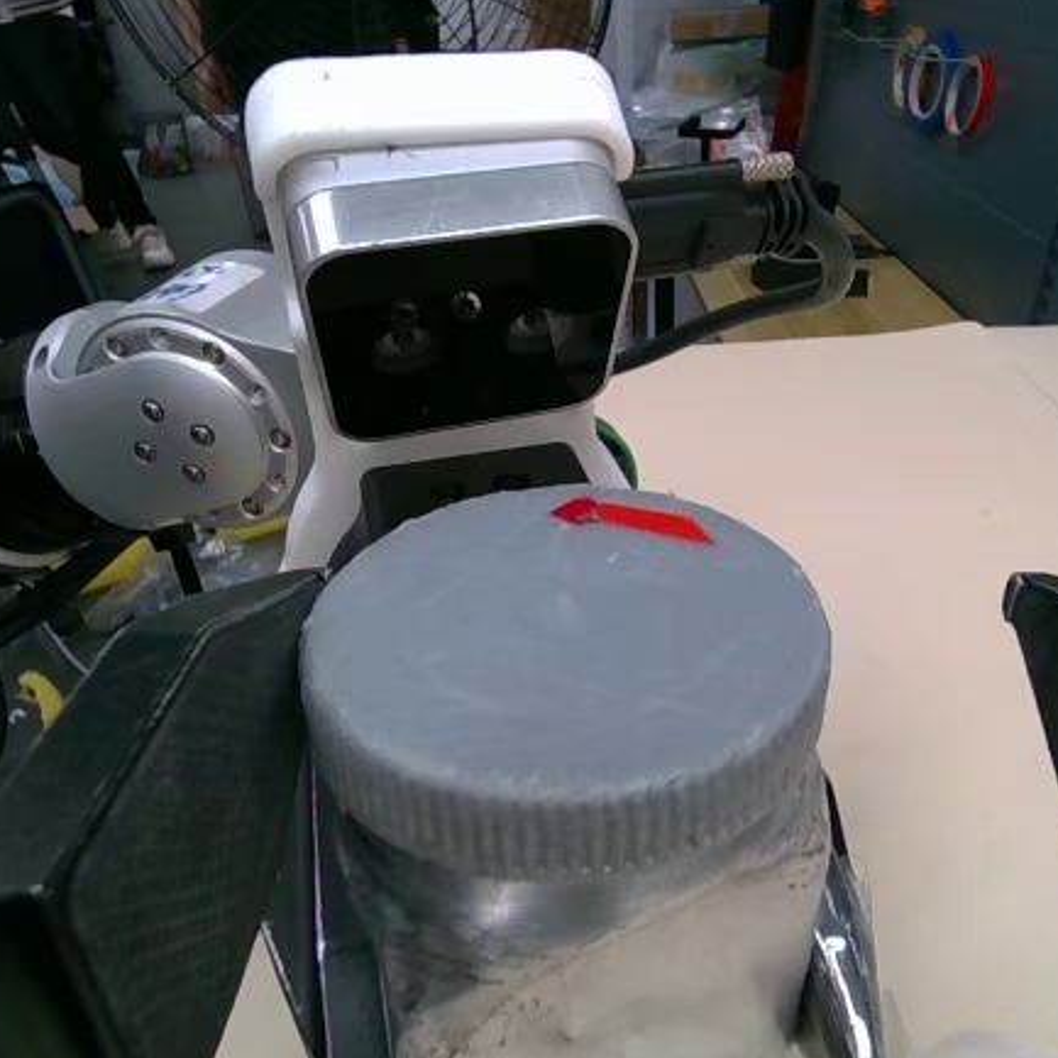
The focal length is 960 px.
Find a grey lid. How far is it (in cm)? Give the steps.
Location: (546, 695)
Endpoints: (303, 696), (827, 666)
Apparent size = √((827 - 303)² + (696 - 666)²) = 525 px
True size ≈ 4.5 cm
Depth = focal length · true size / apparent size = 960 · 4.5 / 525 = 8.2 cm
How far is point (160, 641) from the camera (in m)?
0.070
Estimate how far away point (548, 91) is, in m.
0.119
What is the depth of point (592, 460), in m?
0.168
